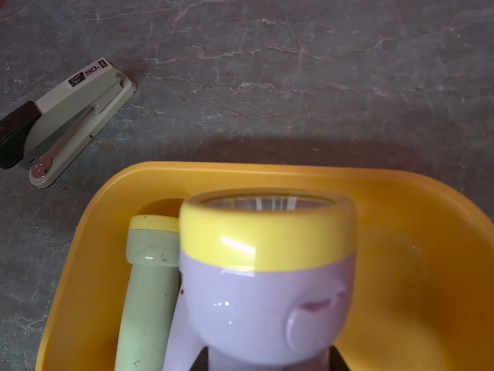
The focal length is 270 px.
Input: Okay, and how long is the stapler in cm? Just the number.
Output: 14.1
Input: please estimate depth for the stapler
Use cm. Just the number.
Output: 27.0
